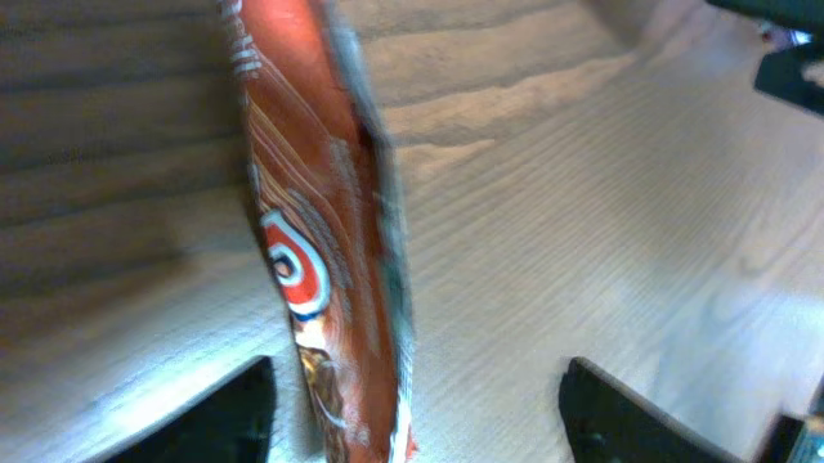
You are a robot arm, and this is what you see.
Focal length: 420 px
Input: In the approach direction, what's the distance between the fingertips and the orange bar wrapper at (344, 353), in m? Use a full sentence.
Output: The orange bar wrapper at (344, 353) lies ahead of the gripper tips, along the gripper axis, by 0.029 m.
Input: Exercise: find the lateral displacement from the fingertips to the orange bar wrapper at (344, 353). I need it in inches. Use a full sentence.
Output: The lateral move that lines the hand up with the orange bar wrapper at (344, 353) is 0.8 in to the left.
